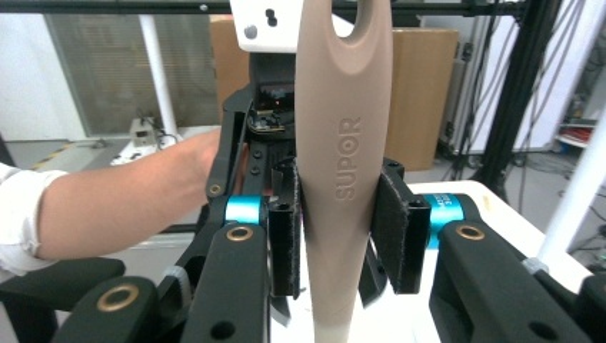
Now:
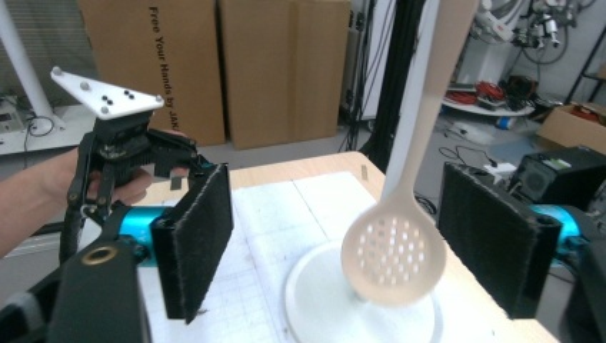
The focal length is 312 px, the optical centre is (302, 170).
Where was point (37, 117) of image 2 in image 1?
[166, 135]
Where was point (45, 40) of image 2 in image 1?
[178, 73]
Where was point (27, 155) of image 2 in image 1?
hidden
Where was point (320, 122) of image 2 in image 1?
[416, 154]
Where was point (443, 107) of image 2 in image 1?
[564, 145]
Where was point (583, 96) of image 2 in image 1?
out of view
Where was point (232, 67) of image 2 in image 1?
hidden
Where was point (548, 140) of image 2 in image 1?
out of view
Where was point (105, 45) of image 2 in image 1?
[226, 75]
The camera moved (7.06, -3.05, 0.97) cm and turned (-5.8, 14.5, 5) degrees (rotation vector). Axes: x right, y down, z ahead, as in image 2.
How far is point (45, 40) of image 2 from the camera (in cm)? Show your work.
Same point in image 1: (178, 73)
Lens distortion: small
Without the rotation = (178, 73) rotated by (5.8, -14.5, -5) degrees = (54, 36)
Parallax in x = 54 - 45 = 9 px, too small to triangulate
Depth ~ 206.4 cm
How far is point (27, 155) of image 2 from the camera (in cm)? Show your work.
Same point in image 1: hidden, so can't triangulate
Depth ~ 169.1 cm
